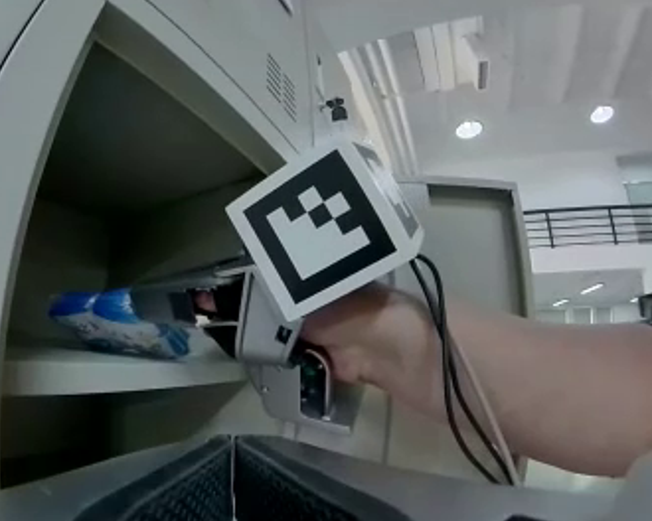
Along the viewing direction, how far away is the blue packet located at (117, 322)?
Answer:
19.3cm
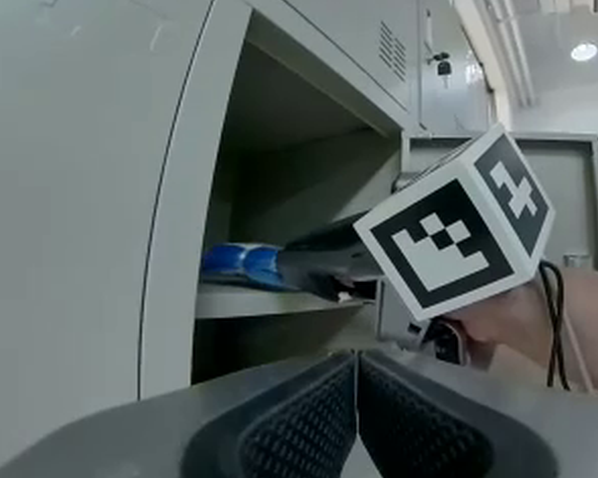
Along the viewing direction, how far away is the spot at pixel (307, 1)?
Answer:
22.8cm
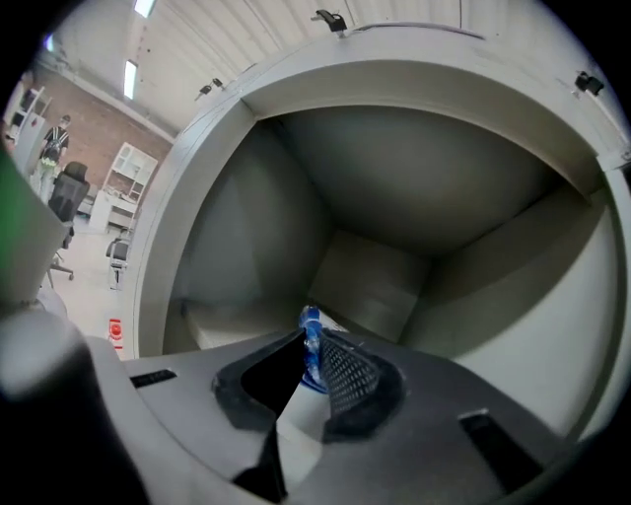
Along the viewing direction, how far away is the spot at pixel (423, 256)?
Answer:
32.8cm
